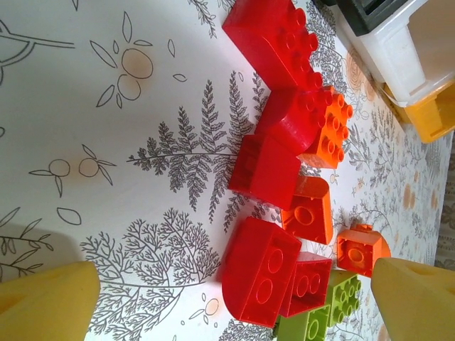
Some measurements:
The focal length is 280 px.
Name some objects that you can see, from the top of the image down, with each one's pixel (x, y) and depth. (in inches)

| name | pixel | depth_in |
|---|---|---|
| red toy block | [273, 35] | 5.2 |
| white plastic container | [412, 52] | 8.6 |
| yellow plastic container | [433, 117] | 12.2 |
| red toy block | [294, 118] | 6.0 |
| orange toy block | [326, 152] | 6.8 |
| red toy block | [264, 170] | 5.6 |
| red toy block | [309, 217] | 6.6 |
| orange toy block | [359, 247] | 9.3 |
| red toy block | [261, 257] | 5.3 |
| green toy block | [343, 286] | 8.6 |
| red toy block | [306, 290] | 6.8 |
| green toy block | [311, 325] | 7.0 |

